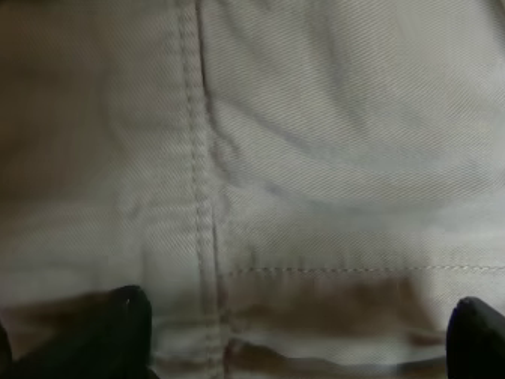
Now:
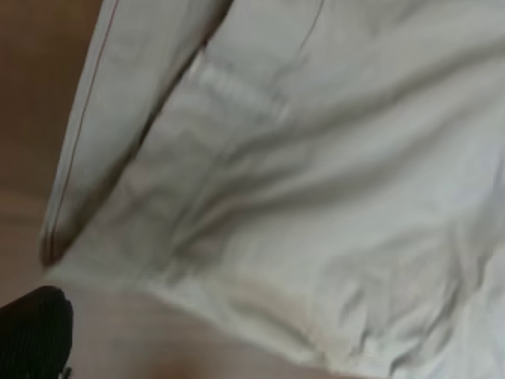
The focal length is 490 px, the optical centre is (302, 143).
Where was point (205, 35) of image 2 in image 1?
out of view
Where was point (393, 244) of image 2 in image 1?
out of view
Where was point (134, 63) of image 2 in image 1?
out of view
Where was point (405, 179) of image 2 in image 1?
out of view
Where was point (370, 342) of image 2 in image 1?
out of view
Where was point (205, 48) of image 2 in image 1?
out of view
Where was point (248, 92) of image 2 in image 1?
out of view
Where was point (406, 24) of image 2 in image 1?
out of view
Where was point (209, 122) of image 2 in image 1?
out of view
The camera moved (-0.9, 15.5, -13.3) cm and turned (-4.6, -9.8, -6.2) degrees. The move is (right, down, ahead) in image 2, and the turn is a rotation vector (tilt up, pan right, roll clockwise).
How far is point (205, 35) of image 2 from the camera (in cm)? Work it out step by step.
Match in image 1: out of view, so can't triangulate
Depth by eye ~ 25.5 cm
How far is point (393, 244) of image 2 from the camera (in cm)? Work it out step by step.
Match in image 1: out of view, so can't triangulate
Depth by eye ~ 30.5 cm
